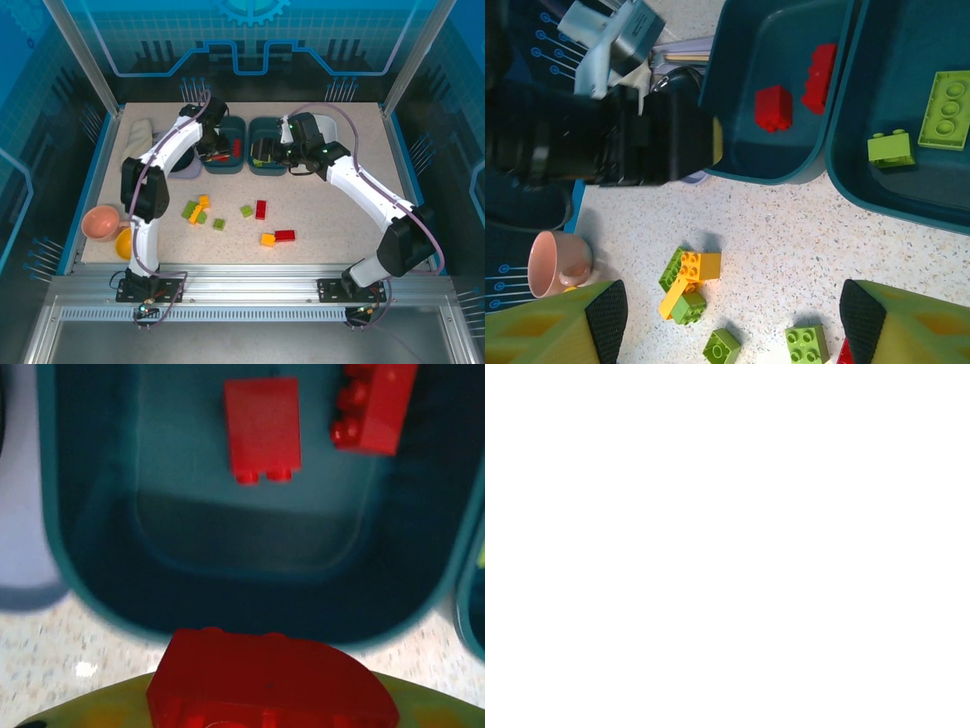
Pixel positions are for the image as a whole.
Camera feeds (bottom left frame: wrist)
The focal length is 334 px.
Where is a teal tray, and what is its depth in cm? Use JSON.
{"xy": [101, 557], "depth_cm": 14.7}
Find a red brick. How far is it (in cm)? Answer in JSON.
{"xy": [271, 677], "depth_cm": 7.0}
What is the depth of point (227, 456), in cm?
17.5
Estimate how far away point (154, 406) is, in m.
0.162
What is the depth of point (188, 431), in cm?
16.8
